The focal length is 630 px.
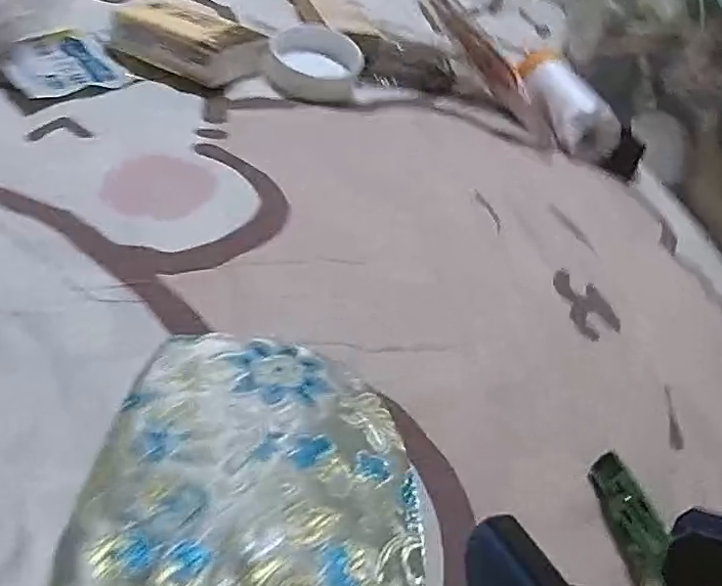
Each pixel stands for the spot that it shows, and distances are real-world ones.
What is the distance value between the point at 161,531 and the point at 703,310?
283 millimetres

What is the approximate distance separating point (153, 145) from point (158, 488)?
17.0cm

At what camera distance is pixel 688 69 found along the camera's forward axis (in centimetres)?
36.8

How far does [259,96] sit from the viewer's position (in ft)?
1.010

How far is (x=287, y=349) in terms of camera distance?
0.168 metres

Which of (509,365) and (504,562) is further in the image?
(509,365)

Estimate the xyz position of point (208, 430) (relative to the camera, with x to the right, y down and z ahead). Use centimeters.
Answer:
(-3.4, 3.1, 13.7)

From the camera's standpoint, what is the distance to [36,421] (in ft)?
0.476

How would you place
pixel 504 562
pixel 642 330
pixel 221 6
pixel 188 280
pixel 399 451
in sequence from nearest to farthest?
pixel 504 562, pixel 399 451, pixel 188 280, pixel 642 330, pixel 221 6

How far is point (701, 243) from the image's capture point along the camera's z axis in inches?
14.19

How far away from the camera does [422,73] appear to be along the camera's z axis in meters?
0.374

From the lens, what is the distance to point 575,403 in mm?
215

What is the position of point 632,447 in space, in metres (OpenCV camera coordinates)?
(0.101, 0.052, 0.210)

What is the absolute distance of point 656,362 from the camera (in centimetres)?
24.9

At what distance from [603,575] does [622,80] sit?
37.5 cm

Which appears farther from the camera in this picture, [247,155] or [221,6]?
[221,6]

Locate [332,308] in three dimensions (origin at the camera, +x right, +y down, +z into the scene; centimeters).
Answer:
(-1.0, 0.5, 21.0)

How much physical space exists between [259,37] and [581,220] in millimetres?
190

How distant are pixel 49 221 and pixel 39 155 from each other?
45mm

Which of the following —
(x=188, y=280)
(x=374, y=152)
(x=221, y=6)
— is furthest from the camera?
(x=221, y=6)

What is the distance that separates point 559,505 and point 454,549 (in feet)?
0.141

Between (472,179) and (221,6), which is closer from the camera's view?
(472,179)

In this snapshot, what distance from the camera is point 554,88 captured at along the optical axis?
37.8cm
